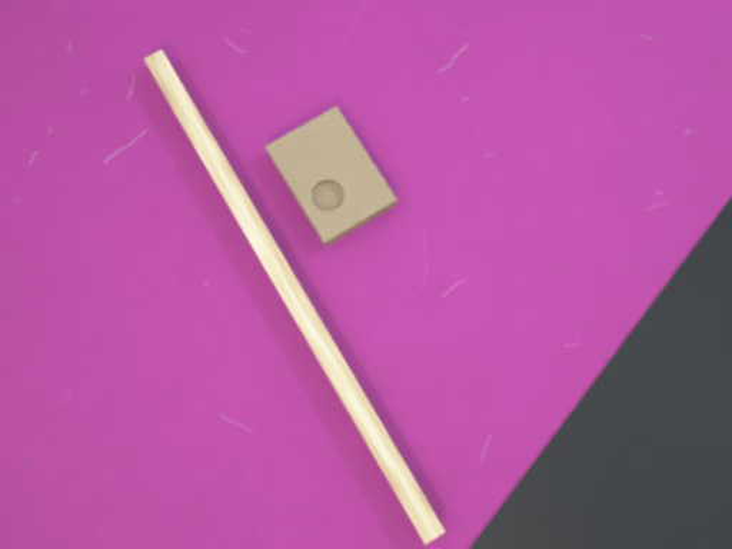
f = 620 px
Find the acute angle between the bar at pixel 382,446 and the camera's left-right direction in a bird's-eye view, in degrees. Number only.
59
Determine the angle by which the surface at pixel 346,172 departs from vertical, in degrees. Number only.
90
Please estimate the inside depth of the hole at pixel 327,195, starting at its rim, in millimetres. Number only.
4
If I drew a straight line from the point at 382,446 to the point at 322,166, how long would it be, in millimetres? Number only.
144
